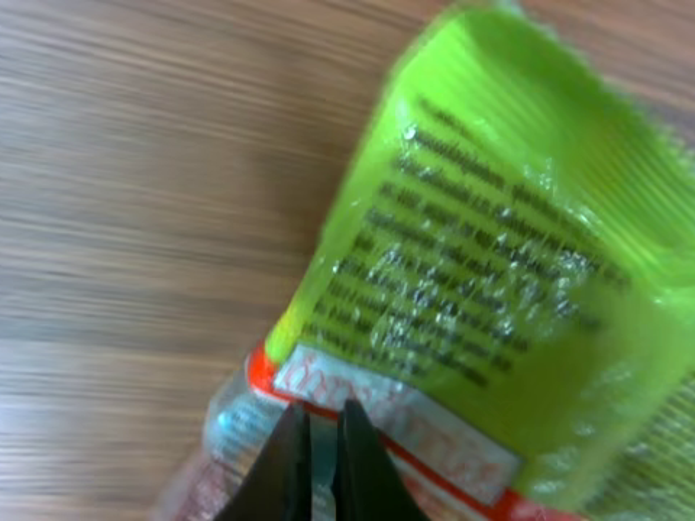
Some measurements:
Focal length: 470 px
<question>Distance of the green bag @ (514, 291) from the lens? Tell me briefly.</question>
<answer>The scene depth at the green bag @ (514, 291) is 11.5 cm.</answer>
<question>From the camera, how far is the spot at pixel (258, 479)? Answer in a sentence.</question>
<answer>Looking through the camera, the spot at pixel (258, 479) is about 6.3 cm away.</answer>
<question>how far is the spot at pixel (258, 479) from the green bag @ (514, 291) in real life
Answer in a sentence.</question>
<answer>distance from the green bag @ (514, 291) to the spot at pixel (258, 479) is roughly 7.7 cm</answer>
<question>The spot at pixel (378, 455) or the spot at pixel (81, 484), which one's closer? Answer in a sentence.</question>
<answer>Checking the spot at pixel (81, 484) against the spot at pixel (378, 455), the one with less depth is the spot at pixel (378, 455).</answer>
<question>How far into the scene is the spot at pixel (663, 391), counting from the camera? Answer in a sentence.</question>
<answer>The range from the camera to the spot at pixel (663, 391) is 13.8 cm.</answer>
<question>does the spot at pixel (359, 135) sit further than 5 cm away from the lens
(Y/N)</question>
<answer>Y.</answer>
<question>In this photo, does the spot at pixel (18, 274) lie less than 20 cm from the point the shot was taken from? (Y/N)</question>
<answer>Y.</answer>
